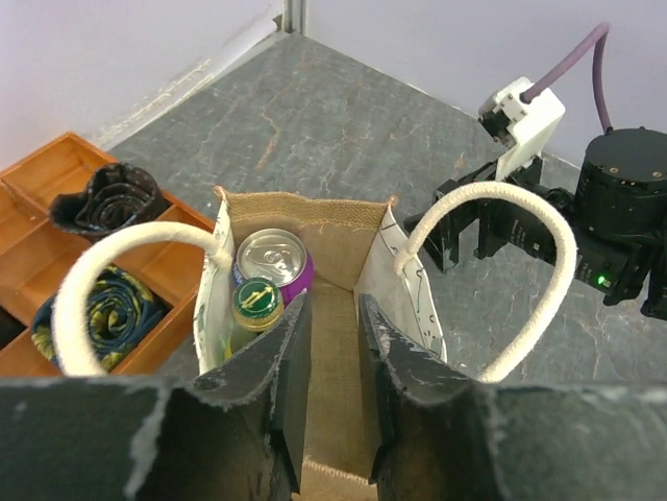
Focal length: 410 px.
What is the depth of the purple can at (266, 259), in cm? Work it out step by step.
Physical span ~ 6.3 cm
Edges: (238, 247), (312, 279)
Span in pixels = sqrt((312 - 238)**2 + (279 - 247)**2) = 81 px
Depth = focal length * physical span / span in pixels = 410 * 6.3 / 81 = 31.9 cm
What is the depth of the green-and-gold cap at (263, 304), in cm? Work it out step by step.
Physical span ~ 2.7 cm
Edges: (232, 304), (282, 304)
Span in pixels = 282 - 232 = 50 px
Depth = focal length * physical span / span in pixels = 410 * 2.7 / 50 = 22.1 cm
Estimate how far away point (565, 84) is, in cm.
56.1
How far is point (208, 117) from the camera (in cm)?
56.4
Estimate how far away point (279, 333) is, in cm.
10.7
